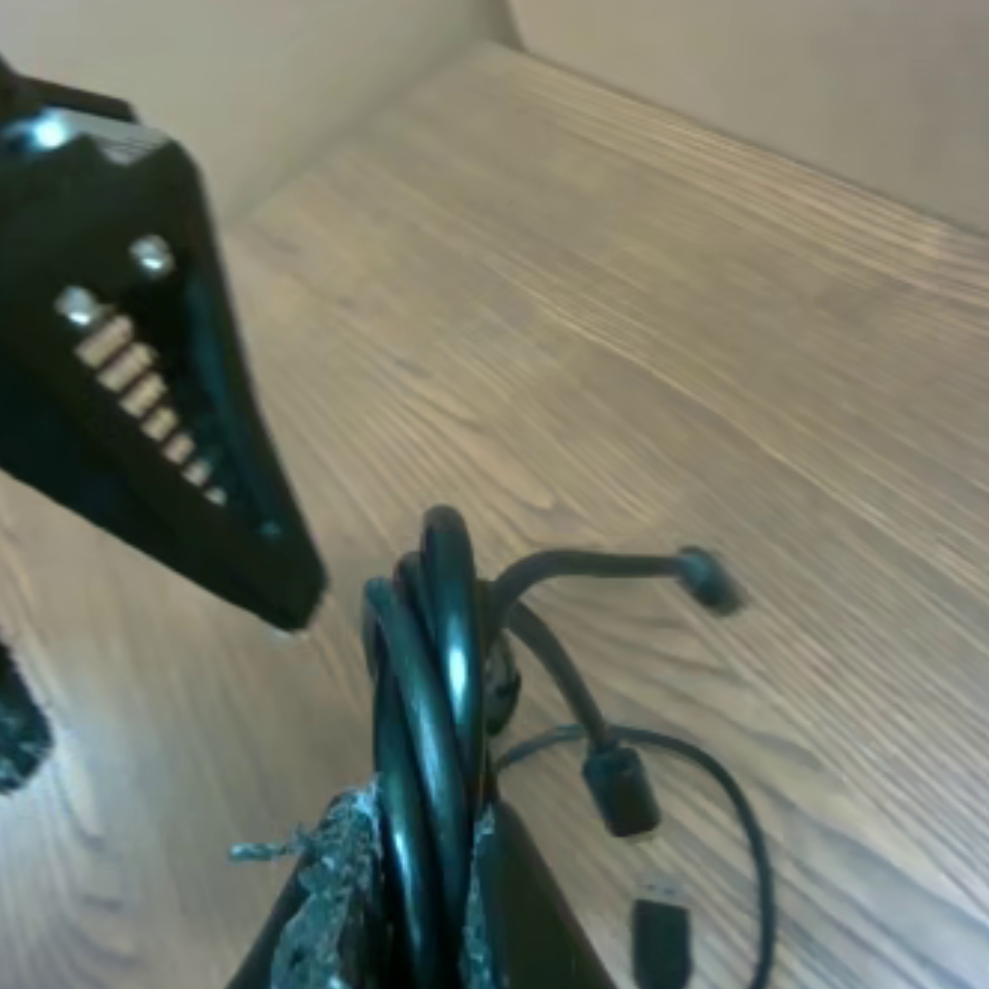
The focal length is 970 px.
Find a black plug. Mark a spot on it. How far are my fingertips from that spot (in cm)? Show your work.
Where the fingertips would meet: pixel (452, 849), depth ≈ 9.5 cm
Black plug: pixel (612, 770), depth ≈ 39.8 cm
Ahead = object depth − fingertip depth = 39.8 − 9.5 = 30.3 cm
Right of the fingertips ≈ 6.5 cm
Down from the fingertips ≈ 7.9 cm
Distance = √(ahead² + right² + down²) = √(30.3² + 6.5² + 7.9²) = 32.0 cm
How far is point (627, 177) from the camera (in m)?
0.649
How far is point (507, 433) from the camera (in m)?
0.546
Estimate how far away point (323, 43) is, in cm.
81.0
